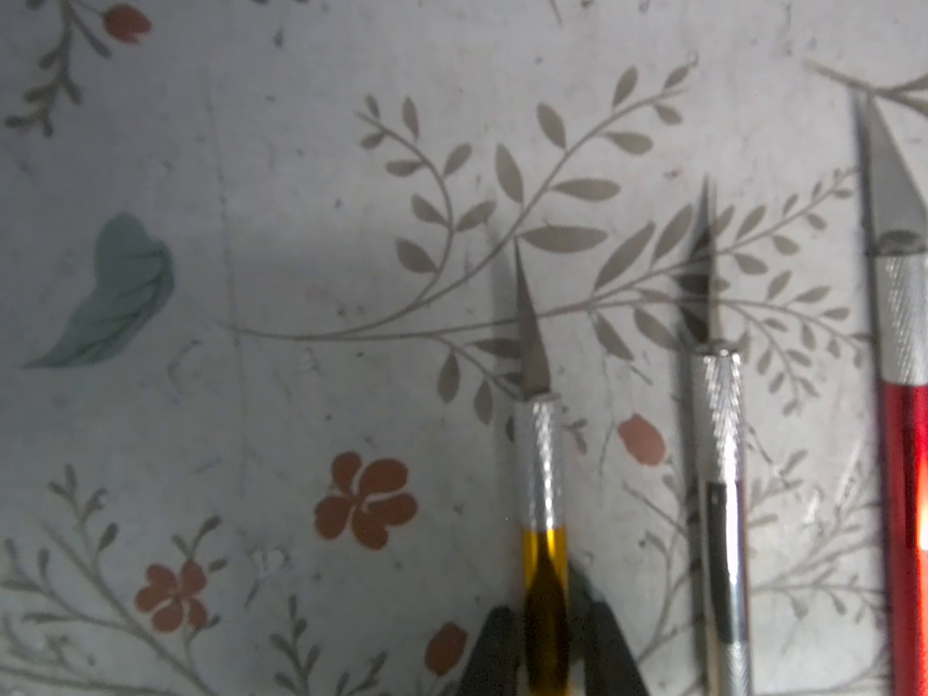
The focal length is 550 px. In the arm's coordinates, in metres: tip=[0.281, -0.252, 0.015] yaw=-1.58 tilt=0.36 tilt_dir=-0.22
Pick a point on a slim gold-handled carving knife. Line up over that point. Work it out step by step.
Slim gold-handled carving knife: pixel (539, 492)
Where the gripper would land: (544, 630)
Error right in the picture ≈ 0.000 m
Error up in the picture ≈ 0.024 m
Picture right, in the arm's axes = (cos(yaw), sin(yaw)) = (cos(-1.58), sin(-1.58)) = (-0.009, -1.000)
Picture up, in the arm's axes = (-sin(yaw), cos(yaw)) = (1.000, -0.009)
Move = error right × picture right + error up × picture up = 0.000 × (-0.009, -1.000) + 0.024 × (1.000, -0.009) = (0.024, 0.000) m
Goal = tip + move = (0.281, -0.252) + (0.024, 0.000) = (0.305, -0.252) m
Length of the move = √(0.024² + 0.000²) = 0.024 m
Lined up before the move (within 0.02 m)? 0.024 ≥ 0.02, so no
